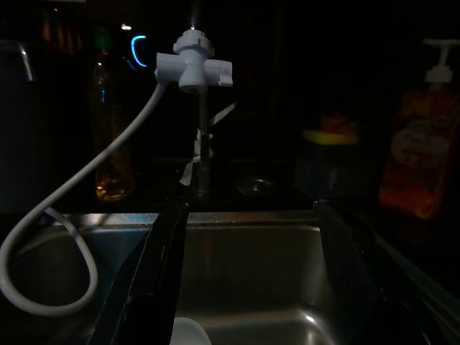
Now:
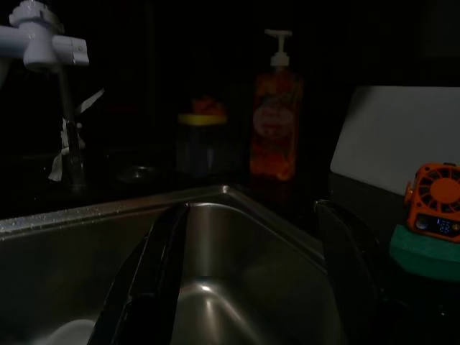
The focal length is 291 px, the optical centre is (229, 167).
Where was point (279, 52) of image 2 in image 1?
[439, 65]
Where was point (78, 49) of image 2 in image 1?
[224, 72]
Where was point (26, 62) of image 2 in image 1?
[180, 84]
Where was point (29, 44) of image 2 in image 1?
[186, 68]
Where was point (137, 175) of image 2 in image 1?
[255, 188]
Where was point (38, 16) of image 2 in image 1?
[196, 43]
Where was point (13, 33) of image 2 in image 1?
[174, 59]
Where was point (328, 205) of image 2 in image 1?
on the gripper
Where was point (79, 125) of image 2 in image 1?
[211, 136]
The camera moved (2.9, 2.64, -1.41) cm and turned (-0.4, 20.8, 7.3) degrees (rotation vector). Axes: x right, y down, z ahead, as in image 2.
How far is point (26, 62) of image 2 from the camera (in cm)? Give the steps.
Match in image 1: (180, 84)
Lens distortion: small
Corrected for the turn = (180, 84) rotated by (0.4, -20.8, -7.3) degrees = (46, 85)
Parallax in y = 85 - 62 = 23 px
Pixels from centre = 85 - 167 = -82 px
Depth = (focal length · move down - pixels from centre · move ahead) / parallax = (291 · 2.64 - (-82) · (-1.41)) / 23 = (768.24 - 115.62) / 23 = 652.62 / 23 = 28.4 cm
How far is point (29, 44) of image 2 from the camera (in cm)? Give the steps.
Match in image 1: (186, 68)
Lens distortion: small
Corrected for the turn = (186, 68) rotated by (0.4, -20.8, -7.3) degrees = (51, 66)
Parallax in x = 51 - 29 = 22 px
Pixels from centre = 51 - 229 = -178 px
Depth = (focal length · move right - pixels from centre · move ahead) / parallax = (291 · 2.9 - (-178) · (-1.41)) / 22 = (843.9 - 250.98) / 22 = 592.92 / 22 = 27.0 cm
